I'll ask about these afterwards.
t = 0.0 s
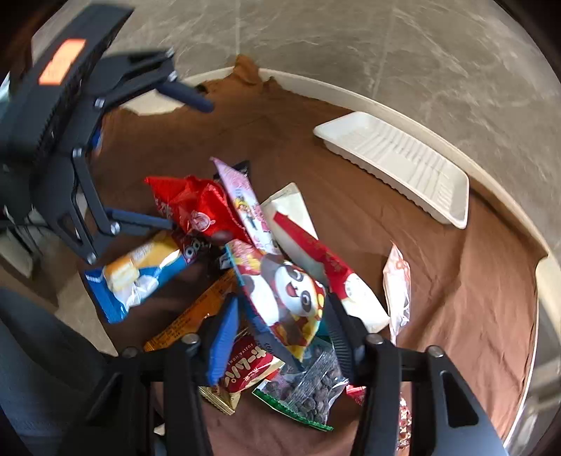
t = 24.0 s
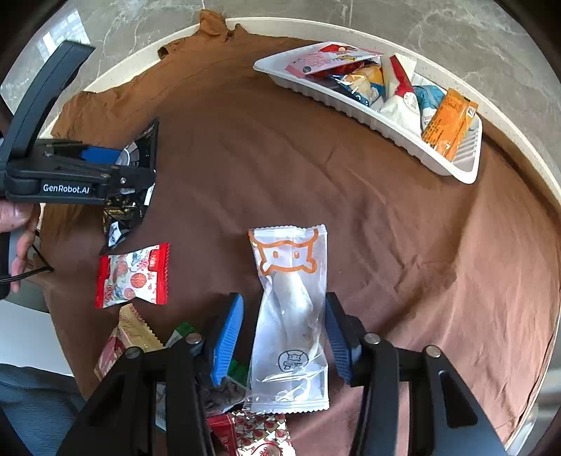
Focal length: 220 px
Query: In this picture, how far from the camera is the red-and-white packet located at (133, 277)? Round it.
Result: It's roughly 13 cm from the lens.
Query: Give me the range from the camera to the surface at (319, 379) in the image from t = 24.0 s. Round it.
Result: It's about 10 cm away.
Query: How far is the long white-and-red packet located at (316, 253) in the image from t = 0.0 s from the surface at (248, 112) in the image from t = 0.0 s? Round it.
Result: Somewhere around 34 cm.
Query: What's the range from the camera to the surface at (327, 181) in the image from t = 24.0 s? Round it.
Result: I'd estimate 16 cm.
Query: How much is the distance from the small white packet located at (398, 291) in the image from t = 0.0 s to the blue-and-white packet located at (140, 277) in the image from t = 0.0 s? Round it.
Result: Around 25 cm, point to point.
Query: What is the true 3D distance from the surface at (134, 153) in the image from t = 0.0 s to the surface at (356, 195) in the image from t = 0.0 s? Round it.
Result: Best guess: 38 cm.
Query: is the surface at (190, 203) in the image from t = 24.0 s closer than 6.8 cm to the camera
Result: No
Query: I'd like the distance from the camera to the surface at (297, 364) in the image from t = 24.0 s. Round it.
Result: Maybe 10 cm.
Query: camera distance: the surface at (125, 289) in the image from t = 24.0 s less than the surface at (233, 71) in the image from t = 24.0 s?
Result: Yes
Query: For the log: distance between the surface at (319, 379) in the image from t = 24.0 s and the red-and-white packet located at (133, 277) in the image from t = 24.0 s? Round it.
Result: The distance is about 14 cm.
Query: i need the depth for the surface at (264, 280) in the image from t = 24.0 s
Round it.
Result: 12 cm.
